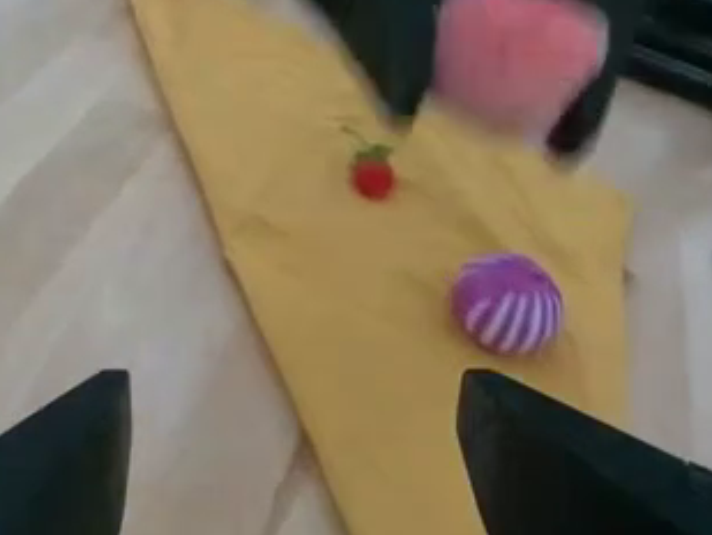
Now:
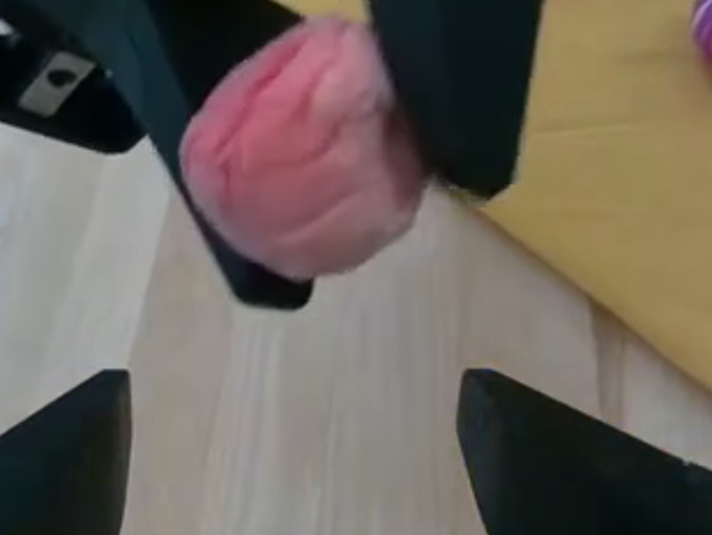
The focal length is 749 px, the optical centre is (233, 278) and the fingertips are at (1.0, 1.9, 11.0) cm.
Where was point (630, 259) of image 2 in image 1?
[340, 415]
